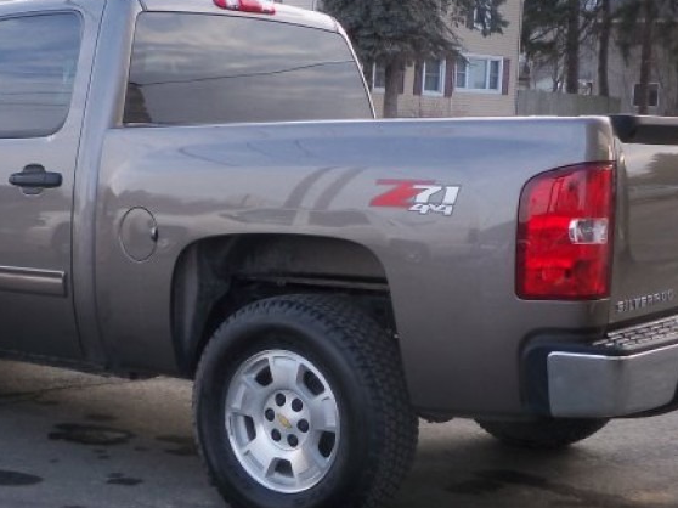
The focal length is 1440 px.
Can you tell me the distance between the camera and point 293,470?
5251mm

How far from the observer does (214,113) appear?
6332 mm

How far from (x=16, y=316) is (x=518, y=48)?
45261 millimetres

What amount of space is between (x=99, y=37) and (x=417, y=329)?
2038mm

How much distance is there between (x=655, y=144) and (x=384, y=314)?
1.19 m

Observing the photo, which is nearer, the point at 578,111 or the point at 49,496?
the point at 49,496

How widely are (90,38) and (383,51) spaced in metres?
33.9

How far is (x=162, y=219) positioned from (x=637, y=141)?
1.83 metres

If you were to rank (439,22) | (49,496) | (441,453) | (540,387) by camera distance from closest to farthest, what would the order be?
1. (540,387)
2. (49,496)
3. (441,453)
4. (439,22)

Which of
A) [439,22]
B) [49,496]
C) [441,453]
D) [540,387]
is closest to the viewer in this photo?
[540,387]

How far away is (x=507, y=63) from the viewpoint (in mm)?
49953

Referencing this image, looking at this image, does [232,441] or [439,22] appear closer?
[232,441]

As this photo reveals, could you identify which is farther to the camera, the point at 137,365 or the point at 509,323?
the point at 137,365

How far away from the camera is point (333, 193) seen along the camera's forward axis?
5085mm

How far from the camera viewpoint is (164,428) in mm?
7018

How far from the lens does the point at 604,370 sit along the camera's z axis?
15.1ft

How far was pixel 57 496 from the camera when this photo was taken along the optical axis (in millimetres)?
5683

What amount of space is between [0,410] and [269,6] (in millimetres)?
2427

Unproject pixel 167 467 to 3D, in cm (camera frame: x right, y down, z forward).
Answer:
(-75, 93, 624)

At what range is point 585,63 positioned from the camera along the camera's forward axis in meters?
69.1

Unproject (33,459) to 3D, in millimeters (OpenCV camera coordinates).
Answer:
(-1340, 904, 6254)

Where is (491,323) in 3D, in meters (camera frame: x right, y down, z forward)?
(0.50, 0.23, 4.75)

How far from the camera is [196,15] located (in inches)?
252
